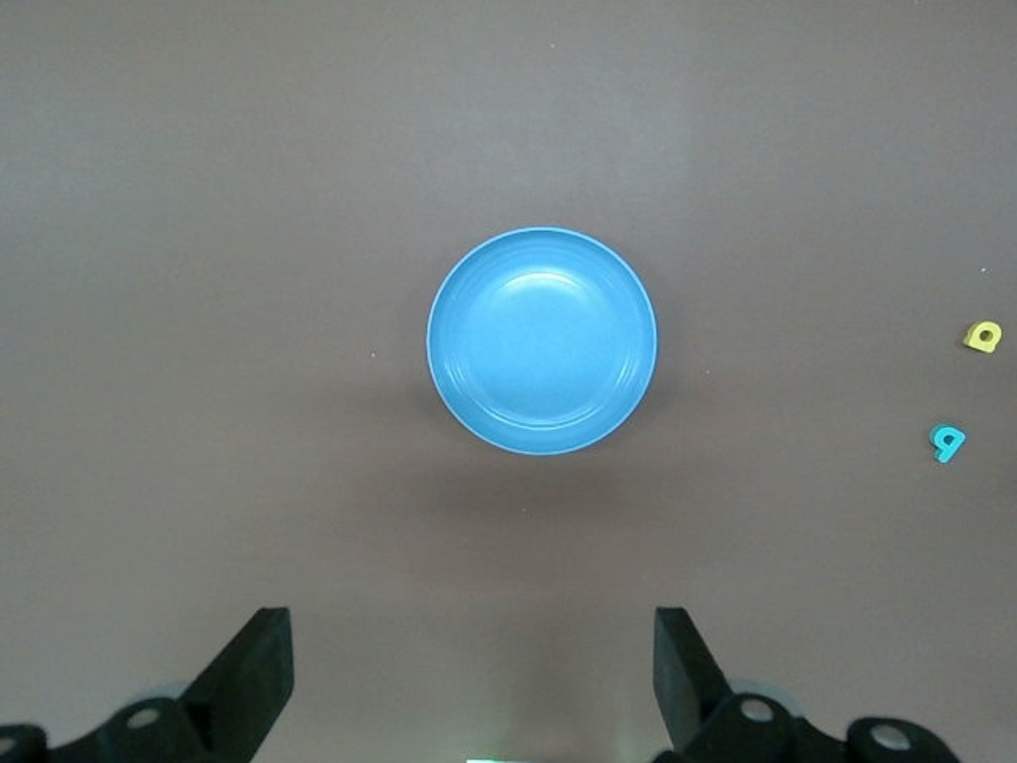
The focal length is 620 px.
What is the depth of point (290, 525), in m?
0.60
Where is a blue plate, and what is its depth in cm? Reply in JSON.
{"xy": [541, 342], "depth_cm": 54.5}
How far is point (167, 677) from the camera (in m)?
0.64
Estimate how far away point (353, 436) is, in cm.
57.7
